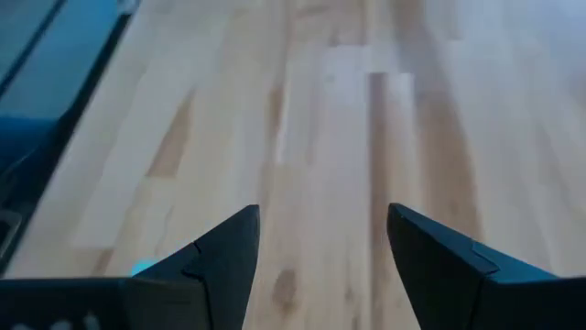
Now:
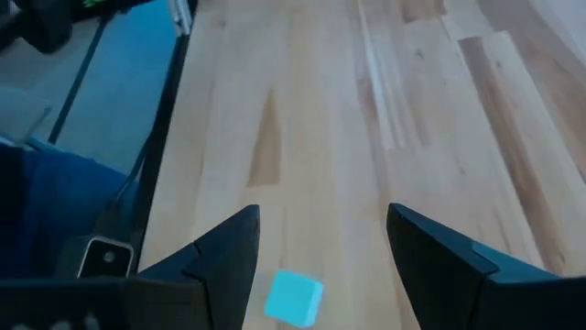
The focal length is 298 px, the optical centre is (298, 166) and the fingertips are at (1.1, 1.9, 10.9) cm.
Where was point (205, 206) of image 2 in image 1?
[105, 189]
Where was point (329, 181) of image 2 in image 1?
[219, 183]
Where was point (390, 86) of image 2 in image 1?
[297, 104]
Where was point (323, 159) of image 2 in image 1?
[220, 163]
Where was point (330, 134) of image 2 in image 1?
[232, 140]
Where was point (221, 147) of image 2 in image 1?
[133, 134]
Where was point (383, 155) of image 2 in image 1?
[272, 168]
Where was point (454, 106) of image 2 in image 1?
[344, 134]
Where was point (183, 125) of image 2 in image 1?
[103, 106]
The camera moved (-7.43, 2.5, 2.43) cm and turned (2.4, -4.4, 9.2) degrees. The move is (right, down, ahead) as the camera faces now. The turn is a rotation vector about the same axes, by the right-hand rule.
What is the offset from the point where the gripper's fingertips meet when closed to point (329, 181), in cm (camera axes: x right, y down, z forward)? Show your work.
Same point in image 1: (219, 183)
Lens distortion: small
Corrected for the turn = (219, 183) rotated by (-2.4, 4.4, -9.2) degrees = (247, 206)
Disparity in x = 247 - 329 = -82 px
Pixels from centre = 247 - 298 = -51 px
Depth = (focal length × move right - pixels from centre × move ahead) / disparity = (298 × (-7.43) - (-51) × 2.43) / (-82) = (-2214.14 - (-123.93)) / (-82) = -2090.21 / (-82) = 25.5 cm
Right of the camera = (x - centre x) × depth / focal length = (329 - 298) × 25.5 / 298 = 2.7 cm
Down from the camera = (y - centre y) × depth / focal length = (181 - 166) × 25.5 / 298 = 1.3 cm
From the fingertips = (right, down, depth) - fingertips = (2.7, 1.3, 25.5) - (1.1, 1.9, 10.9) = (1.6, -0.6, 14.6) cm
Would the fingertips close on that exact spot? no
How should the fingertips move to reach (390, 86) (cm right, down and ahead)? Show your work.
Same point in image 1: (297, 104)
Lens distortion: small
Corrected for the turn = (297, 104) rotated by (-2.4, 4.4, -9.2) degrees = (311, 116)
Disparity in x = 311 - 390 = -79 px
Pixels from centre = 311 - 298 = 13 px
Depth = (focal length × move right - pixels from centre × move ahead) / disparity = (298 × (-7.43) - 13 × 2.43) / (-79) = (-2214.14 - 31.59) / (-79) = -2245.73 / (-79) = 28.4 cm
Right of the camera = (x - centre x) × depth / focal length = (390 - 298) × 28.4 / 298 = 8.8 cm
Down from the camera = (y - centre y) × depth / focal length = (86 - 166) × 28.4 / 298 = -7.6 cm
From the fingertips = (right, down, depth) - fingertips = (8.8, -7.6, 28.4) - (1.1, 1.9, 10.9) = (7.7, -9.5, 17.5) cm
Would the fingertips close on that exact spot? no
